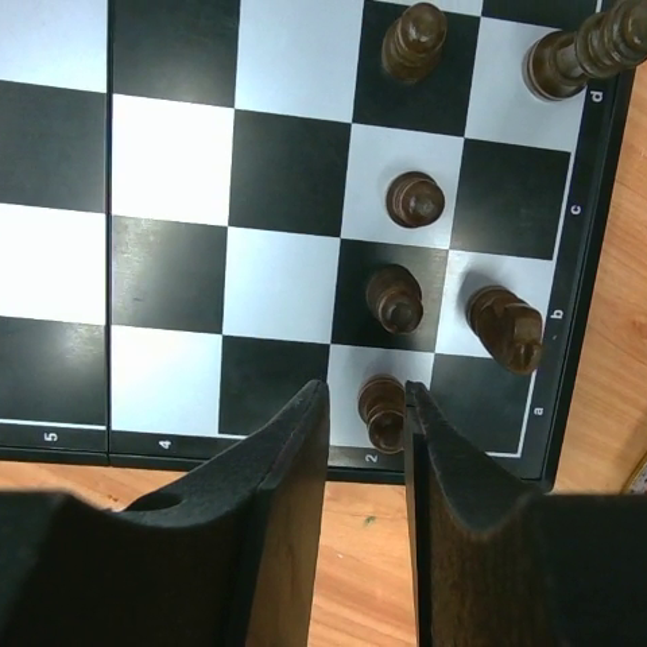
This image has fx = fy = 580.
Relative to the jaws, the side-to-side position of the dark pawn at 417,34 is 0.012 metres right.
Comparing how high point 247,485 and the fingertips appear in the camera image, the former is lower.
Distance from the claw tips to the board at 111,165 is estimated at 0.093 metres.
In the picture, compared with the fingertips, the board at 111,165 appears higher.
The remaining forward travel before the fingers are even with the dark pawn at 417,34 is 0.053 metres.
